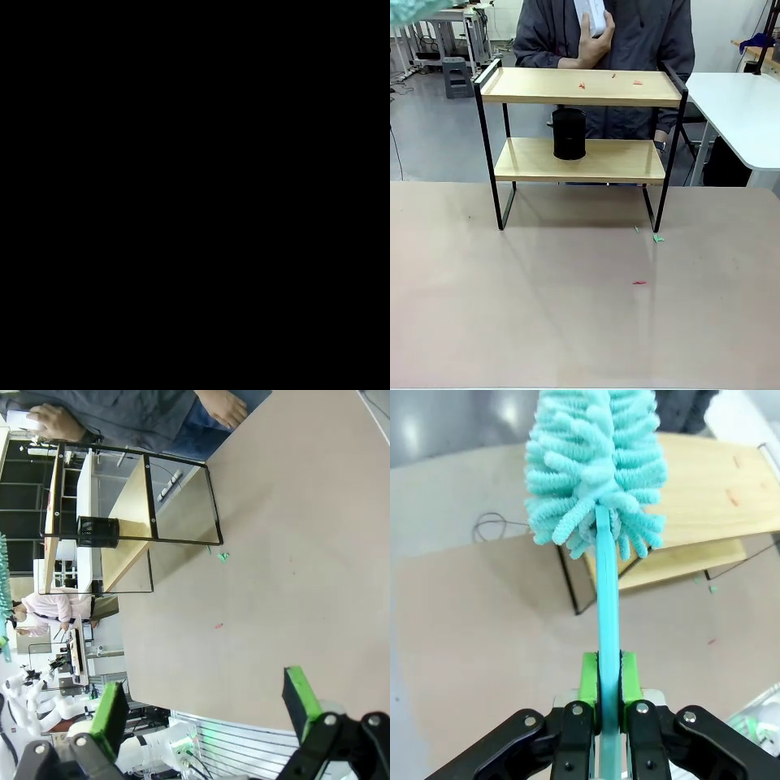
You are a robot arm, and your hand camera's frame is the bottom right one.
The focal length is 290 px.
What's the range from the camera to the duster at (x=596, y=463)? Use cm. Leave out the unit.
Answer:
12.9
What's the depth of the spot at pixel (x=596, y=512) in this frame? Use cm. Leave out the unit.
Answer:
13.5
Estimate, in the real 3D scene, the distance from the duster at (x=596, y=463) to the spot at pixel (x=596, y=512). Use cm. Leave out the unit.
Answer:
2.4
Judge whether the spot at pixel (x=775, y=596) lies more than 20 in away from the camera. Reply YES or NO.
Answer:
YES
